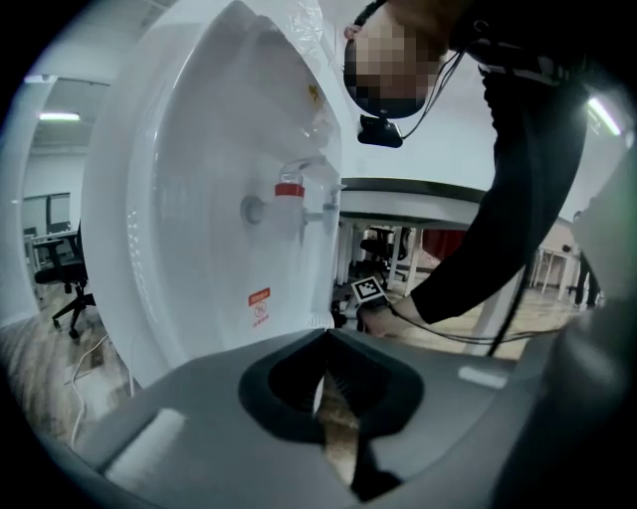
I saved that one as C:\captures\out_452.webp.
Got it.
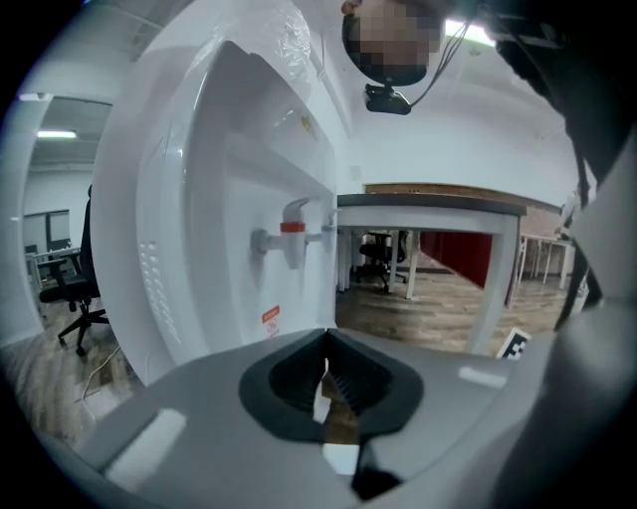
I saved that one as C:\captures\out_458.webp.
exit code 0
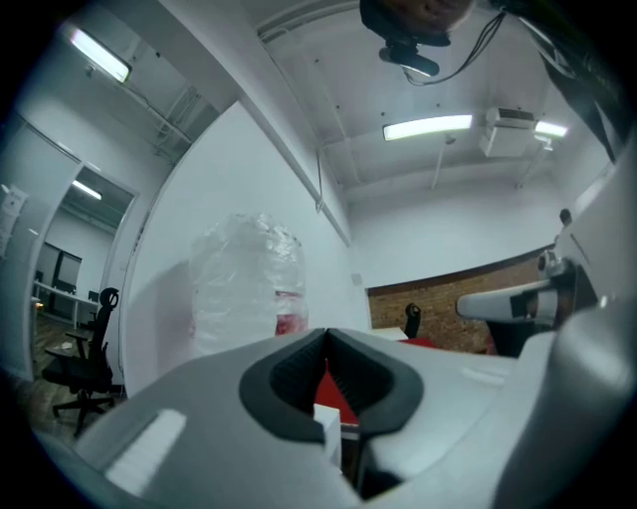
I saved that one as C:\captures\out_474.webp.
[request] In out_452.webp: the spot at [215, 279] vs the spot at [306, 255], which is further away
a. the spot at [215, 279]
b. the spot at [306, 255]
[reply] b
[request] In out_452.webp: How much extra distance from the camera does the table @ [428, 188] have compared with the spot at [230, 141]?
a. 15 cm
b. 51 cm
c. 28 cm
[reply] a
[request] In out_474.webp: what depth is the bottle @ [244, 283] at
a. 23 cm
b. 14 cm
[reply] a
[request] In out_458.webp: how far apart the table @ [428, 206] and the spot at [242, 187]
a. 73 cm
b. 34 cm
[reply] b
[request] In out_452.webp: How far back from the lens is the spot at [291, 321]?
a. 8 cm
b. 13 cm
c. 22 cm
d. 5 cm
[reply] c
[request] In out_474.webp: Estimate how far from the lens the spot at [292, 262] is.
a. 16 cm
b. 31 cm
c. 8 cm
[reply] b
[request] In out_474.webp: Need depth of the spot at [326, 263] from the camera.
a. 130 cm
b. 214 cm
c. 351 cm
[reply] a
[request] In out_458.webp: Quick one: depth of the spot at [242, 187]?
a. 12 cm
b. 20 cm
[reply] a
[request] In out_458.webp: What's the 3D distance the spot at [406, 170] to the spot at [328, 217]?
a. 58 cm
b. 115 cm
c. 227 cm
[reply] c
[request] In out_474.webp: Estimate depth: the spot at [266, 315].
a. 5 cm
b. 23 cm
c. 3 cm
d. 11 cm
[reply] b
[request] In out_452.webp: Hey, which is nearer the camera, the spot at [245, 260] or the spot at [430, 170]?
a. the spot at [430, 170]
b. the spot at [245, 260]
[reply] b
